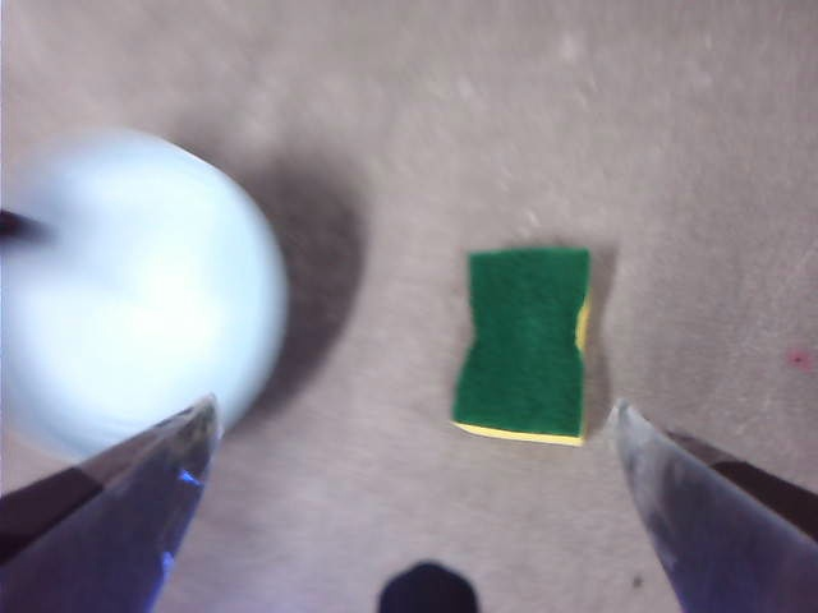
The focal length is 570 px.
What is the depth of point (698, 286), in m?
0.31
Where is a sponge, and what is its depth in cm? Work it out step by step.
Pixel: (524, 342)
Edge pixels: (517, 437), (527, 247)
Span in the image = √((527 − 517)² + (437 − 247)²) = 190 px
Actual span ≈ 10.2 cm
Depth = focal length × actual span ÷ span in the image = 570 × 10.2 ÷ 190 = 30.6 cm
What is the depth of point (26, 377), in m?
0.37
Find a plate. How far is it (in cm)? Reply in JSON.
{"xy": [129, 287], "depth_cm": 40.1}
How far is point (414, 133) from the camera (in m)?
0.41
